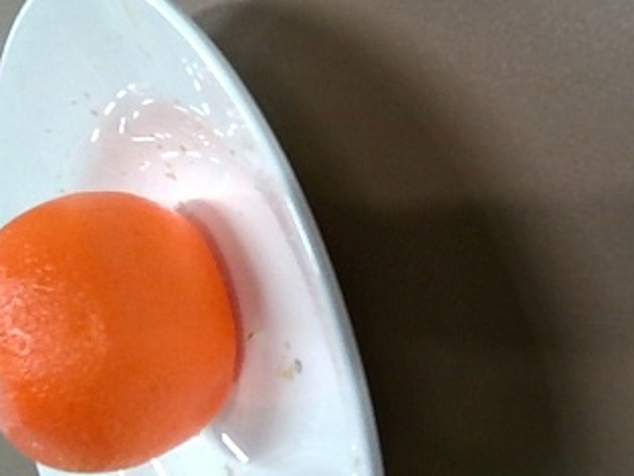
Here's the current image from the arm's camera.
Depth of the spot at 455,386 from the viewer, in cm? Roughly is fine. Its depth is about 17 cm.
Distance of the spot at 451,339 from the lens, in cm? Roughly is fine. Its depth is about 17 cm.
Estimate depth: the spot at 461,329. (in cm) Roughly is fine. Approximately 17 cm.
